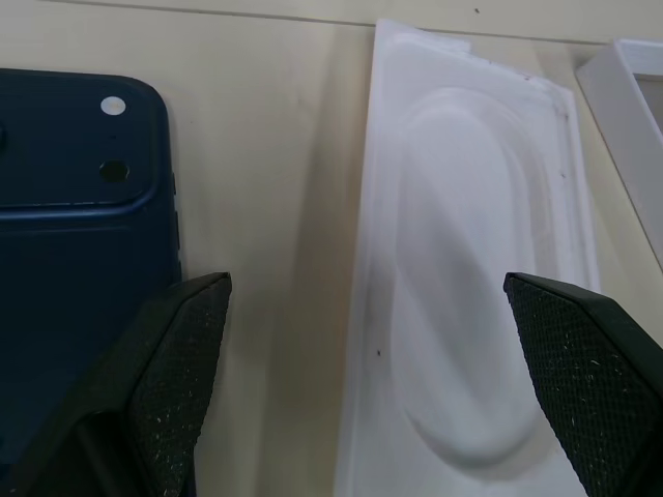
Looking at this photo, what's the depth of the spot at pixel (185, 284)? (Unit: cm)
Estimated at 8.9 centimetres.
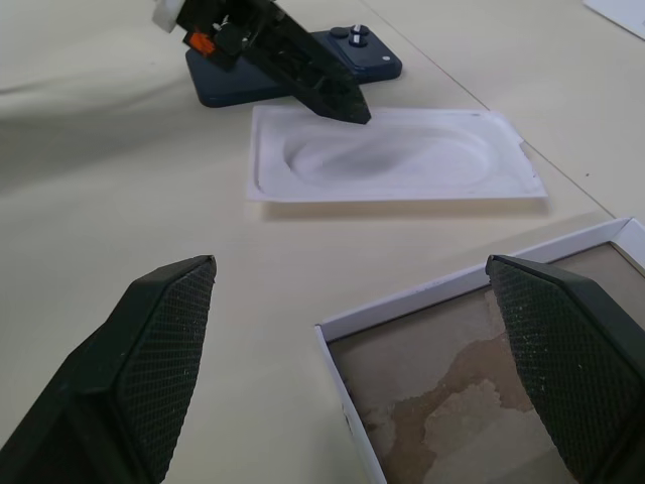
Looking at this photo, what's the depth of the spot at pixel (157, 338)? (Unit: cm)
Estimated at 6.7 centimetres.
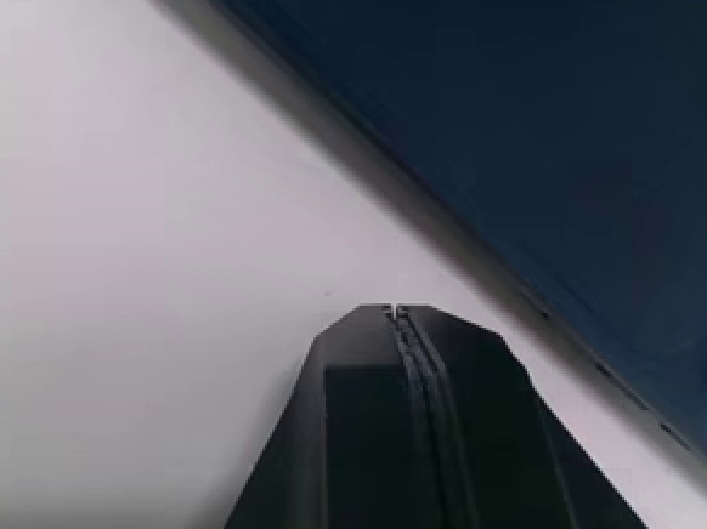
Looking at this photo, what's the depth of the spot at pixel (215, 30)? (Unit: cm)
Estimated at 9.8 centimetres.
